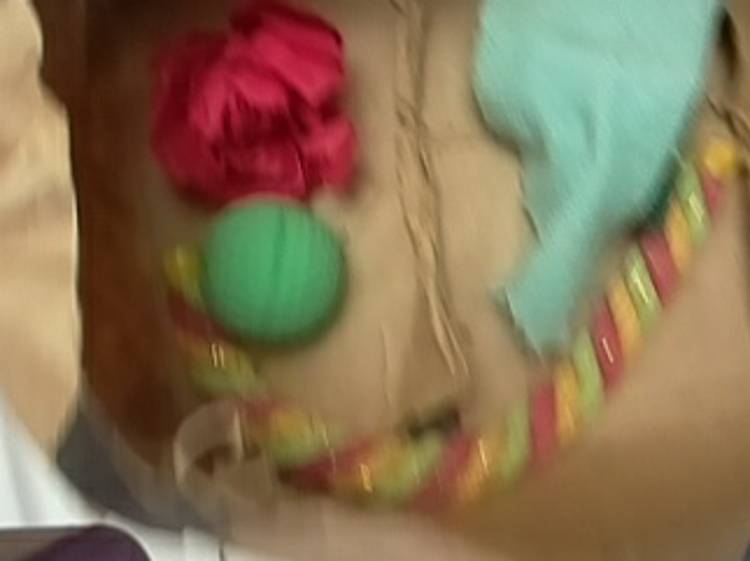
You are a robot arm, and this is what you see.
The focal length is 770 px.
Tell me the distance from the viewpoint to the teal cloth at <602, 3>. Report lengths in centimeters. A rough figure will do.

22

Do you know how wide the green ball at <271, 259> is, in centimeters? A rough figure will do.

4

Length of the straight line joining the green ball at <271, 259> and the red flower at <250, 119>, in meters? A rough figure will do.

0.04

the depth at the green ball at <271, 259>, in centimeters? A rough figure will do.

21

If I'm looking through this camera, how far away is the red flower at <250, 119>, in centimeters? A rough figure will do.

21

